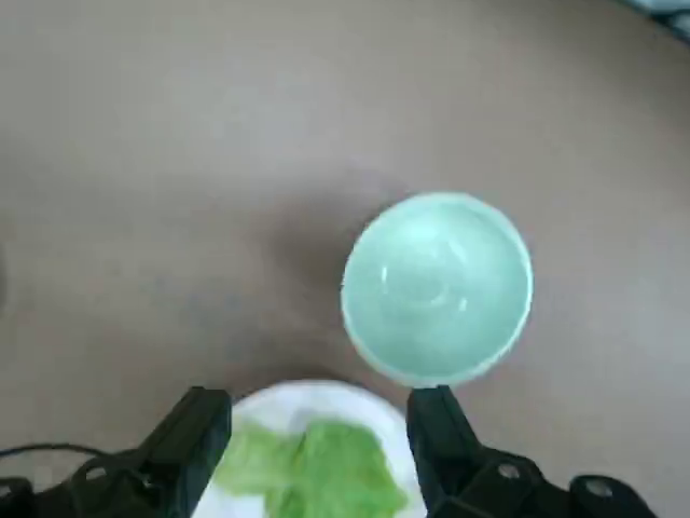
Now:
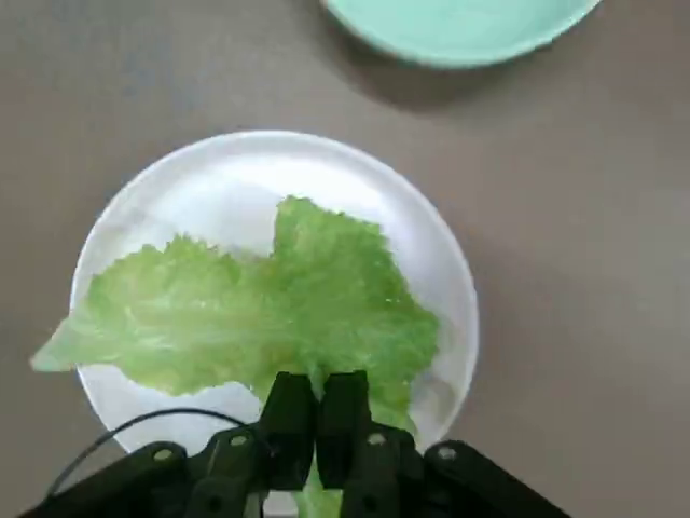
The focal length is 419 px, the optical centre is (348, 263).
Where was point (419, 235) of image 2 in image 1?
[399, 439]
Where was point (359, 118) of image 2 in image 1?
[367, 370]
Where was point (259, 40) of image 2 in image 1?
[311, 326]
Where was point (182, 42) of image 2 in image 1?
[265, 325]
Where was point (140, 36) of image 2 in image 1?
[240, 321]
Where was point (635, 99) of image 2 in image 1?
[526, 364]
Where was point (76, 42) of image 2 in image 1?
[201, 323]
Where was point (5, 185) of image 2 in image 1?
[145, 399]
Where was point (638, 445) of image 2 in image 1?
out of view
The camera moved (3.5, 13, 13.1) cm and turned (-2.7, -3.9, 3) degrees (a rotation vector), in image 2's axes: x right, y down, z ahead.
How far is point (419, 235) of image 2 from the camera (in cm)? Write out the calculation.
Match in image 1: (399, 439)
Lens distortion: small
Corrected for the turn = (399, 439) rotated by (2.7, 3.9, -3) degrees = (436, 414)
Disparity in y = 414 - 235 = 179 px
Pixels from centre = 414 - 263 = 151 px
Depth = (focal length · move down - pixels from centre · move ahead) / disparity = (419 · 13 - 151 · 13.1) / 179 = (5447 - 1978.1) / 179 = 3468.9 / 179 = 19.4 cm
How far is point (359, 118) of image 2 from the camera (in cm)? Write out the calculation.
Match in image 1: (367, 370)
Lens distortion: small
Corrected for the turn = (367, 370) rotated by (2.7, 3.9, -3) degrees = (400, 348)
Disparity in y = 348 - 118 = 230 px
Pixels from centre = 348 - 263 = 85 px
Depth = (focal length · move down - pixels from centre · move ahead) / disparity = (419 · 13 - 85 · 13.1) / 230 = (5447 - 1113.5) / 230 = 4333.5 / 230 = 18.8 cm
